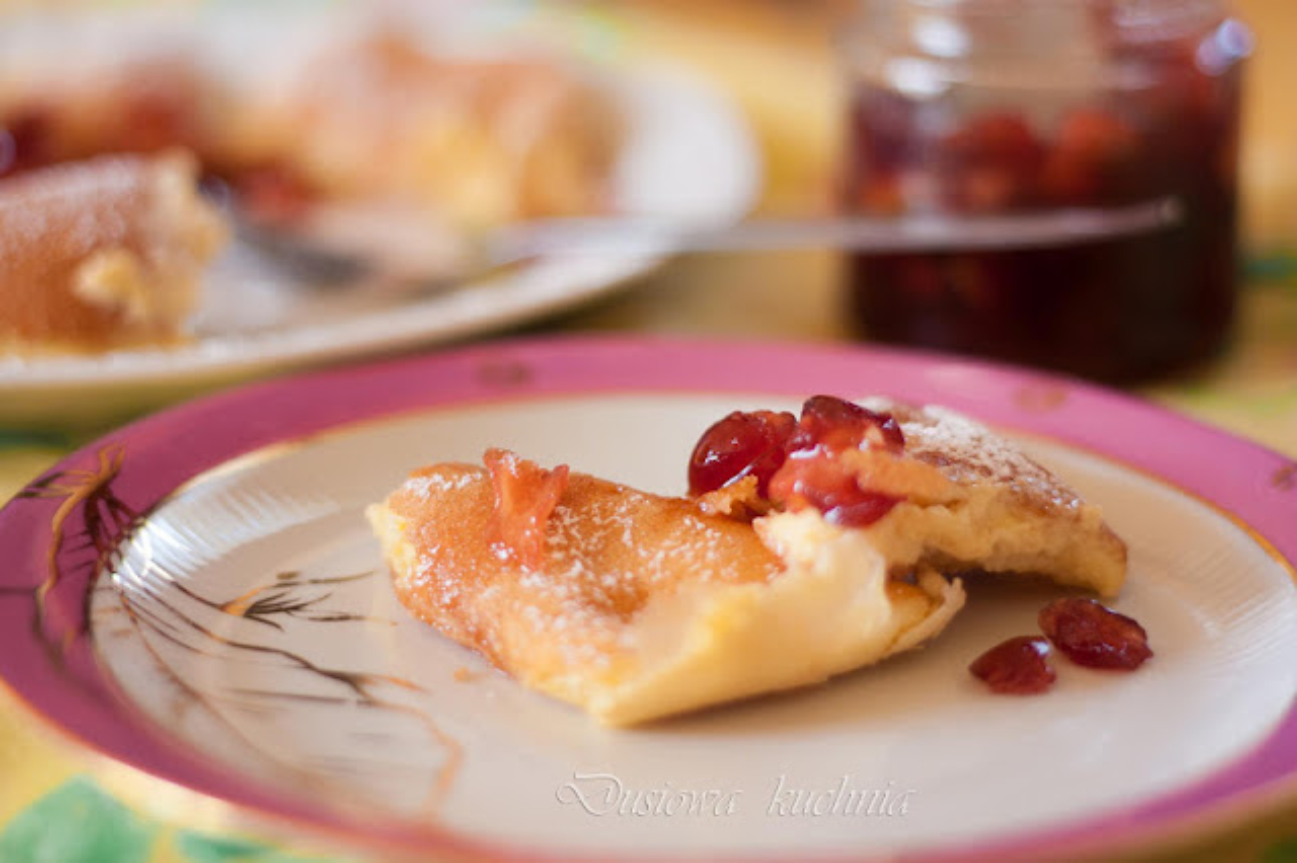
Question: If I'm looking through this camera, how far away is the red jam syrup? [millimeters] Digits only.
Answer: 418

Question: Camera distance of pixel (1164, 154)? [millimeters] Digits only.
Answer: 421

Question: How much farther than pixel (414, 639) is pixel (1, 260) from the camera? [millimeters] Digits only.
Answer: 133

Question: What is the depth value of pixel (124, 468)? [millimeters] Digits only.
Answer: 335

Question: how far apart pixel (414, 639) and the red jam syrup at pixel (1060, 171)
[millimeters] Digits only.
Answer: 172

